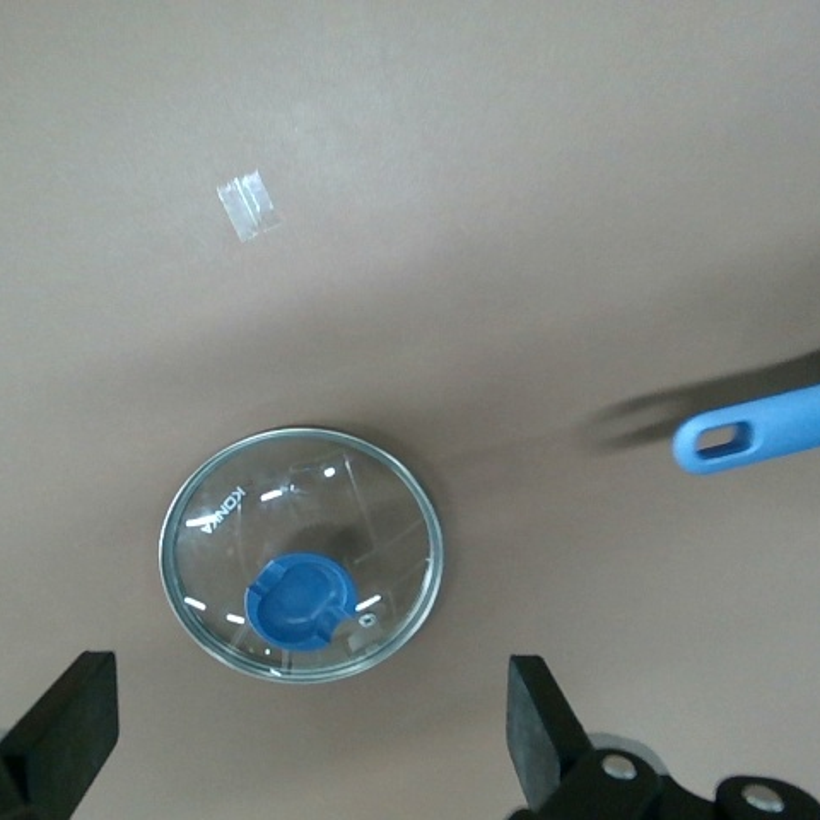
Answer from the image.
Q: how far are the fingertips from the handle? No need to be exact. -> 0.25 m
